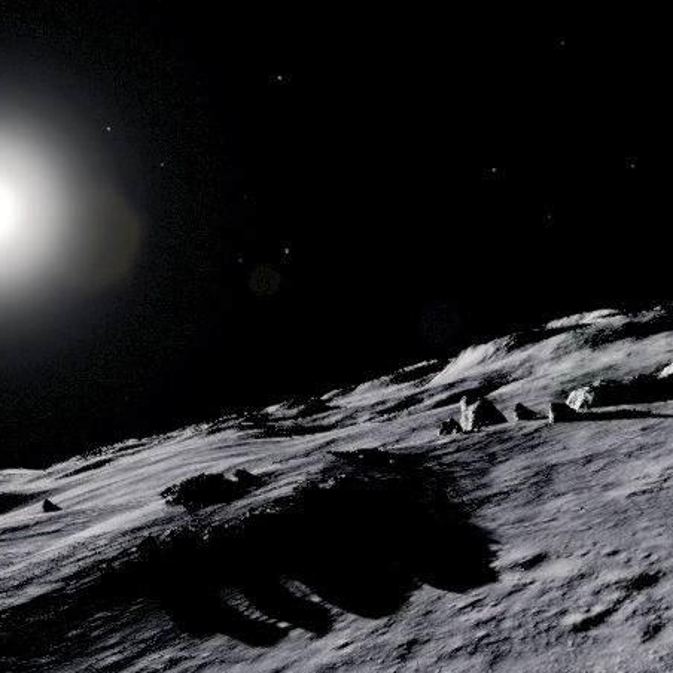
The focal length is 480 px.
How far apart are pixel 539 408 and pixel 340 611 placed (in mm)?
65123

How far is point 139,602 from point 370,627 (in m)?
9.31

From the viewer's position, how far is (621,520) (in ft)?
51.6

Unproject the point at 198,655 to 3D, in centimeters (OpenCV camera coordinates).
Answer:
(-375, 870, 1380)

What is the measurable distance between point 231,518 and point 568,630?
15895mm

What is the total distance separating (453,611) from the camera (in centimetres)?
1284

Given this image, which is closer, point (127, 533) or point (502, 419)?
point (127, 533)

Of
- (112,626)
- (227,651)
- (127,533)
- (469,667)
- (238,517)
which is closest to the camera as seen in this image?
(469,667)

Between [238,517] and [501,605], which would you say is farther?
[238,517]

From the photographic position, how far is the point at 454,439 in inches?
1367

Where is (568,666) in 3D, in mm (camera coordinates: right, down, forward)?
(4449, 6295, 9627)

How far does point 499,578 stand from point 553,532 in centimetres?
338

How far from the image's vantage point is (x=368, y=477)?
87.0ft

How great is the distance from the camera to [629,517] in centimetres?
1580

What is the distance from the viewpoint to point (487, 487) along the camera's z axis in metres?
22.4

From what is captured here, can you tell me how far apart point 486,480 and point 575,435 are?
794 cm

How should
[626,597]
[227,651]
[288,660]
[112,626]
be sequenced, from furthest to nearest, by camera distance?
[112,626] > [227,651] > [288,660] > [626,597]

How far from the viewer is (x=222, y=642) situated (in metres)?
14.2

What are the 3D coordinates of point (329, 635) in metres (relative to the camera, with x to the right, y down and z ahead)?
(-0.16, 7.84, 13.24)

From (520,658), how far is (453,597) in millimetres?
3405

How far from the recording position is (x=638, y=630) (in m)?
10.1

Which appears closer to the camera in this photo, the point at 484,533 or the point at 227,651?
the point at 227,651

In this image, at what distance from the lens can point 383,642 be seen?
12.2 meters
